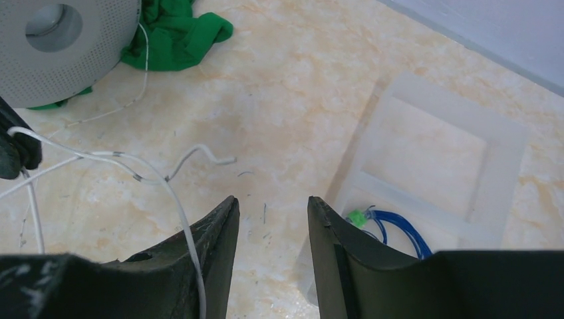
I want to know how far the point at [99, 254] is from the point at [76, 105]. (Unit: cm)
approx. 19.1 cm
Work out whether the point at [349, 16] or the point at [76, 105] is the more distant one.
the point at [349, 16]
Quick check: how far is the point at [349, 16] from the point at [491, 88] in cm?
approx. 23.7 cm
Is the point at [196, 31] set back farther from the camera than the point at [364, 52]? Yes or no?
no
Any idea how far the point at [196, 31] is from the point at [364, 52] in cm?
approx. 23.7 cm
